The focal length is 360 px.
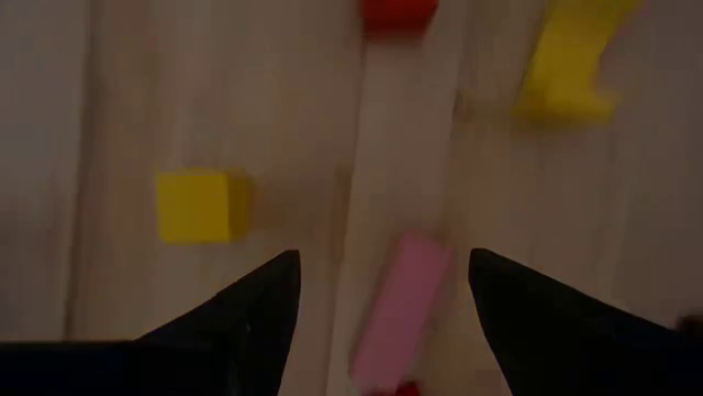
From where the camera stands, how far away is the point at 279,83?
179 millimetres

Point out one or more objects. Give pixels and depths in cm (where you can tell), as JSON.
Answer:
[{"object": "pink bar", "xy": [397, 303], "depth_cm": 17.5}, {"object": "red cube", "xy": [397, 11]}, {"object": "yellow cube", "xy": [198, 206], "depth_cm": 15.3}, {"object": "yellow bar", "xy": [566, 61], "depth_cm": 16.4}]

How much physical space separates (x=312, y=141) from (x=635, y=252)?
0.591 feet

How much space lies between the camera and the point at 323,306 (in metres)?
0.186

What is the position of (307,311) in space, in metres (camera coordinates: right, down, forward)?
(-0.025, 0.058, 0.186)

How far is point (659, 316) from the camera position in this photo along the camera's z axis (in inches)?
7.44

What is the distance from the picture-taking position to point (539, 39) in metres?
0.168

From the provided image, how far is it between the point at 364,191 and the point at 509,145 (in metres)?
0.078

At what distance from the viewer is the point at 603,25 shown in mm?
160

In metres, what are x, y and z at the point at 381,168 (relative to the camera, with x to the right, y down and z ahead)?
(0.014, -0.017, 0.182)

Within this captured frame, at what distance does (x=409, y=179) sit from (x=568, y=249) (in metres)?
0.092

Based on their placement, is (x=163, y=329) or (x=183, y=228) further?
(x=183, y=228)

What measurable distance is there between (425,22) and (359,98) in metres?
0.046

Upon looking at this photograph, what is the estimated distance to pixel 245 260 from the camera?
0.184 metres

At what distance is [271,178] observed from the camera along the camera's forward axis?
0.597 feet

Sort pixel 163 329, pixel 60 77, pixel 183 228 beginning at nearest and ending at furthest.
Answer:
pixel 163 329
pixel 183 228
pixel 60 77

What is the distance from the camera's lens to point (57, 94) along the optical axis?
0.584ft
